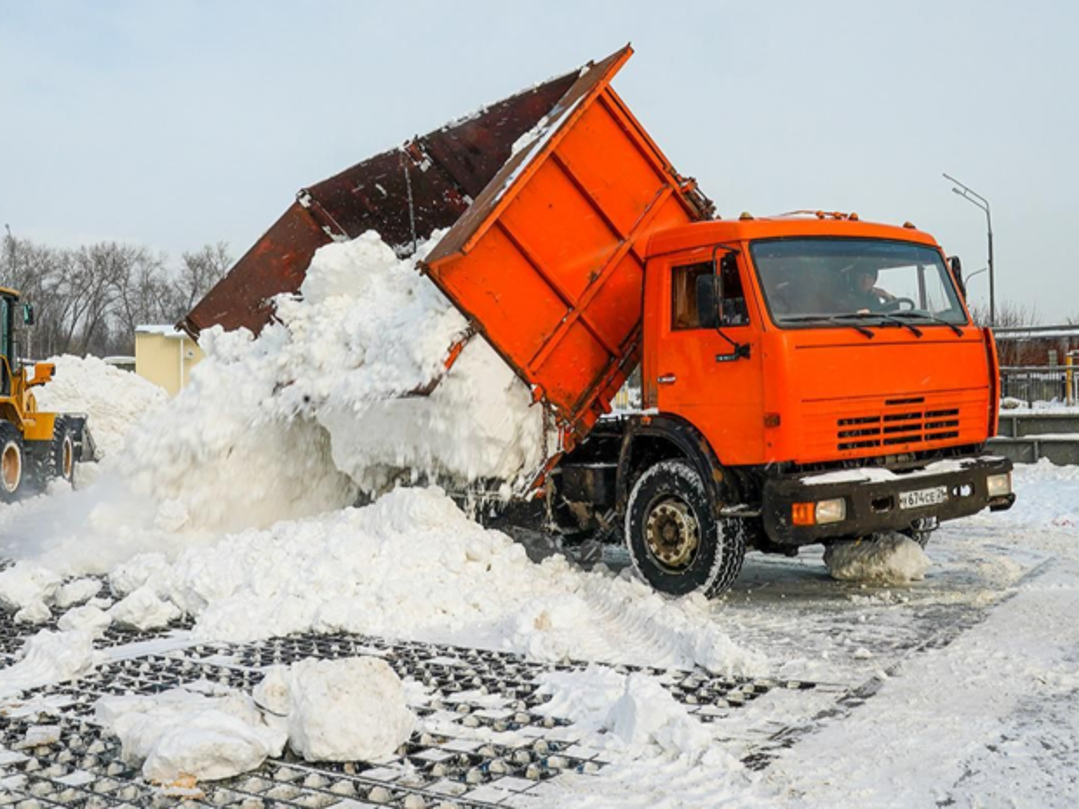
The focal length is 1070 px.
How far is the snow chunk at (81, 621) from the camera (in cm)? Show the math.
Edge pixels: (61, 615), (110, 625)
Physical size ≈ 29.2 cm
Size in pixels = sqrt((110 - 61)^2 + (625 - 615)^2) = 50 px
Depth = focal length * physical size / size in pixels = 1070 * 29.2 / 50 = 624.9 cm
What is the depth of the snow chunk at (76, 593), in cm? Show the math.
Edge pixels: (53, 598), (104, 584)
Physical size ≈ 36.4 cm
Size in pixels = sqrt((104 - 53)^2 + (598 - 584)^2) = 53 px
Depth = focal length * physical size / size in pixels = 1070 * 36.4 / 53 = 734.9 cm
